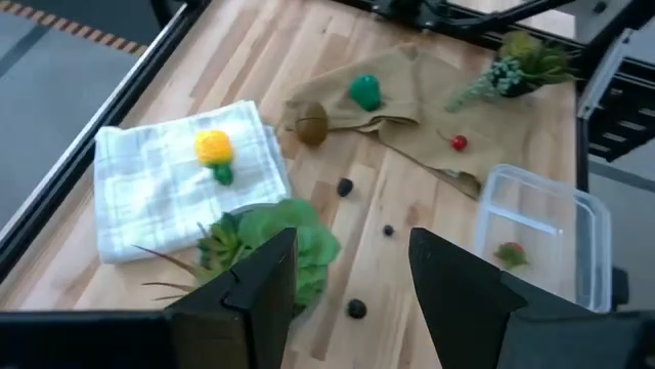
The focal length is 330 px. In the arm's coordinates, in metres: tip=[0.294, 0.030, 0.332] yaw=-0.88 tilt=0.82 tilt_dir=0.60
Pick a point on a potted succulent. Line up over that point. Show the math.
Potted succulent: at (247, 227)
Going straight down, the gripper lands at: (314, 324)
Offset right in the image: about -0.070 m
Offset up in the image: about 0.072 m
Image right, in the arm's axes = (cos(yaw), sin(yaw)) = (cos(-0.88), sin(-0.88)) = (0.637, -0.771)
Image up, in the arm's axes = (-sin(yaw), cos(yaw)) = (0.771, 0.637)
Move = offset right * image right + offset up * image up = -0.070 * (0.637, -0.771) + 0.072 * (0.771, 0.637) = (0.011, 0.100) m
New position = tip + move = (0.294, 0.030) + (0.011, 0.100) = (0.305, 0.130) m
Distance to move = sqrt(0.011^2 + 0.100^2) = 0.101 m
Lined up to begin with (within 0.02 m)? 0.101 >= 0.02, so no
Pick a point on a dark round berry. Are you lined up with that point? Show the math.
Dark round berry: at (355, 305)
Going straight down, the gripper lands at: (314, 324)
Offset right in the image: about 0.052 m
Offset up in the image: about 0.021 m
Image right, in the arm's axes = (cos(yaw), sin(yaw)) = (cos(-0.88), sin(-0.88)) = (0.637, -0.771)
Image up, in the arm's axes = (-sin(yaw), cos(yaw)) = (0.771, 0.637)
Move = offset right * image right + offset up * image up = 0.052 * (0.637, -0.771) + 0.021 * (0.771, 0.637) = (0.049, -0.027) m
New position = tip + move = (0.294, 0.030) + (0.049, -0.027) = (0.343, 0.003) m
Distance to move = sqrt(0.049^2 + (-0.027)^2) = 0.056 m
Lined up (within 0.02 m)? 0.056 >= 0.02, so no
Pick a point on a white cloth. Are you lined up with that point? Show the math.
White cloth: at (160, 194)
Going straight down, the gripper lands at: (314, 324)
Offset right in the image: about -0.213 m
Offset up in the image: about 0.160 m
Image right, in the arm's axes = (cos(yaw), sin(yaw)) = (cos(-0.88), sin(-0.88)) = (0.637, -0.771)
Image up, in the arm's axes = (-sin(yaw), cos(yaw)) = (0.771, 0.637)
Move = offset right * image right + offset up * image up = -0.213 * (0.637, -0.771) + 0.160 * (0.771, 0.637) = (-0.012, 0.266) m
New position = tip + move = (0.294, 0.030) + (-0.012, 0.266) = (0.282, 0.296) m
Distance to move = sqrt((-0.012)^2 + 0.266^2) = 0.266 m
Lined up (within 0.02 m)? 0.266 >= 0.02, so no
